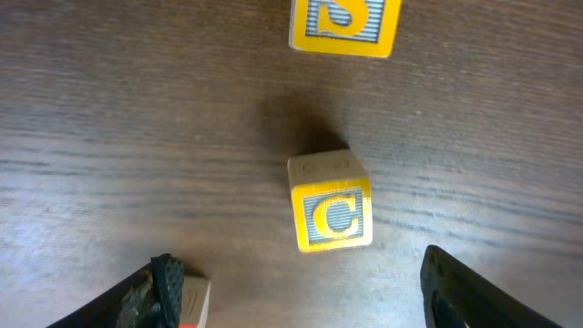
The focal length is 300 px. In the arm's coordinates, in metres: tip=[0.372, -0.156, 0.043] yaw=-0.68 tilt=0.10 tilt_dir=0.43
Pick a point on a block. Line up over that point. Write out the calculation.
Block: pixel (329, 177)
Going straight down, the gripper lands at: (285, 196)
Gap right in the image ~ 0.016 m
Gap up in the image ~ 0.022 m
Image right, in the arm's axes = (cos(yaw), sin(yaw)) = (cos(-0.68), sin(-0.68)) = (0.778, -0.629)
Image up, in the arm's axes = (-sin(yaw), cos(yaw)) = (0.629, 0.778)
Move = gap right * image right + gap up * image up = 0.016 * (0.778, -0.629) + 0.022 * (0.629, 0.778) = (0.026, 0.007) m
Target = tip + move = (0.372, -0.156) + (0.026, 0.007) = (0.398, -0.149) m
Distance to move = sqrt(0.026**2 + 0.007**2) = 0.027 m
Lined up already (within 0.02 m)? 0.027 >= 0.02, so no
